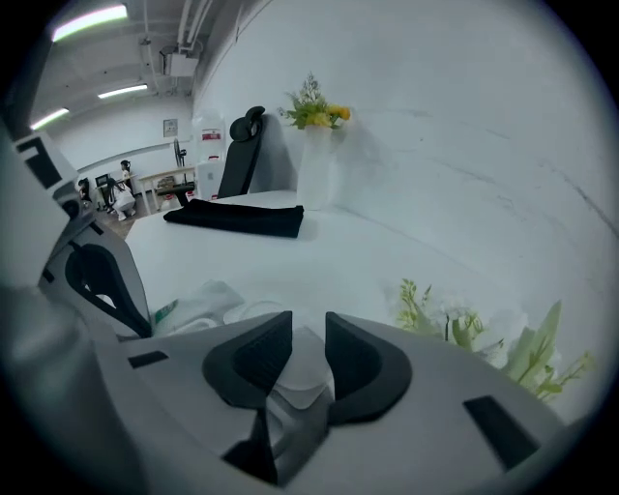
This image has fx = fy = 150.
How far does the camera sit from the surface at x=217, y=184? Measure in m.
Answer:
approximately 1.126 metres
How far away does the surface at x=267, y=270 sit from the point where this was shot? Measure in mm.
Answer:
approximately 200 millimetres
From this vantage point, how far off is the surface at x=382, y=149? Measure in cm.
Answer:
approximately 32.1 centimetres
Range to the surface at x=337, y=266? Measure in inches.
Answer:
approximately 8.8 inches
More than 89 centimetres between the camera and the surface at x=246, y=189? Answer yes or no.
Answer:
no
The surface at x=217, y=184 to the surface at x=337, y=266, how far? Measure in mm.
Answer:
approximately 1389 millimetres
